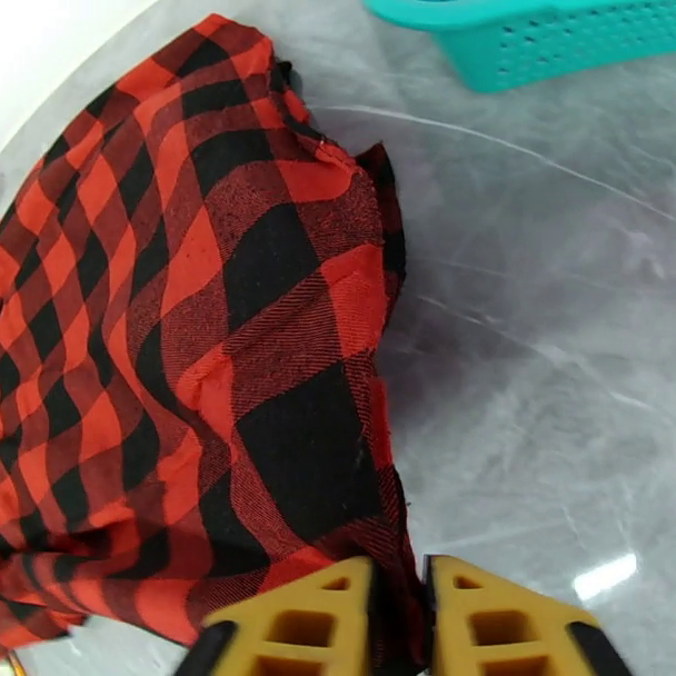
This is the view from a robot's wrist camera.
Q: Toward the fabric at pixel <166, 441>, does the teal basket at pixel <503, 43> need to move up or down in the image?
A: down
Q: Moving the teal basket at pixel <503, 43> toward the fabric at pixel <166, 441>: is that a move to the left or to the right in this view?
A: left
